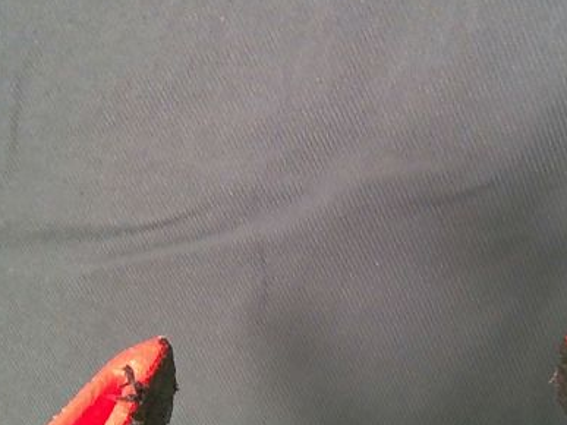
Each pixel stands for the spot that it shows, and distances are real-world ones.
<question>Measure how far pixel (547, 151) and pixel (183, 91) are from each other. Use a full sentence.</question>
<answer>The actual distance between pixel (547, 151) and pixel (183, 91) is close to 3.6 inches.</answer>
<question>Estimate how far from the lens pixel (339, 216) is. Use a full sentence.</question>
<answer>Relative to the camera, pixel (339, 216) sits at a depth of 5.7 inches.</answer>
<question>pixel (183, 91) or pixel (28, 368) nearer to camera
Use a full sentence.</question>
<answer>Of pixel (183, 91) and pixel (28, 368), the lower depth value goes to pixel (183, 91).</answer>
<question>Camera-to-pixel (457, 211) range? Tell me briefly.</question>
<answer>Pixel (457, 211) has a depth from the camera of 5.5 inches.</answer>
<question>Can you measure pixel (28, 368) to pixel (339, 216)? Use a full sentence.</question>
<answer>Taking depth into account, pixel (28, 368) and pixel (339, 216) are 4.2 inches apart.</answer>
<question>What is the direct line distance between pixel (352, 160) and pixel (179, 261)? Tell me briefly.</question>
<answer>The 3D distance between pixel (352, 160) and pixel (179, 261) comes to 2.2 inches.</answer>
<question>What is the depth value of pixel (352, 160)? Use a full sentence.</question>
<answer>Relative to the camera, pixel (352, 160) sits at a depth of 5.6 inches.</answer>
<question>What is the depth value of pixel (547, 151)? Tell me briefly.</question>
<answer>Pixel (547, 151) sits 5.2 inches from the camera.</answer>
